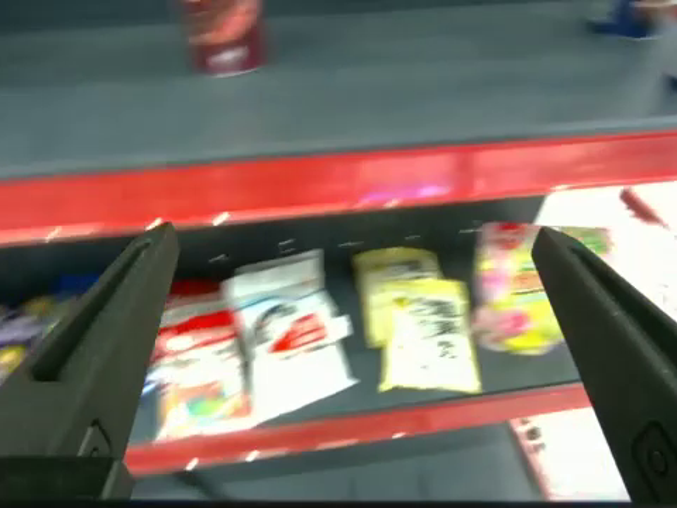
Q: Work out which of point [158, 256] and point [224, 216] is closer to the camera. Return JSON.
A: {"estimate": "point [158, 256]"}
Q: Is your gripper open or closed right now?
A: It is open.
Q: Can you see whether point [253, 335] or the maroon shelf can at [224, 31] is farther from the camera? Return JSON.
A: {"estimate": "point [253, 335]"}
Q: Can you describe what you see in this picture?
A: Between my two dark gripper fingers is a blurry view of grey shelves with red edges, holding colorful snack-style packets on the lower shelf and a dark red can on the upper one.
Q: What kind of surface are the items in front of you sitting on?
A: They are on dark grey store-style shelves with red front edges.
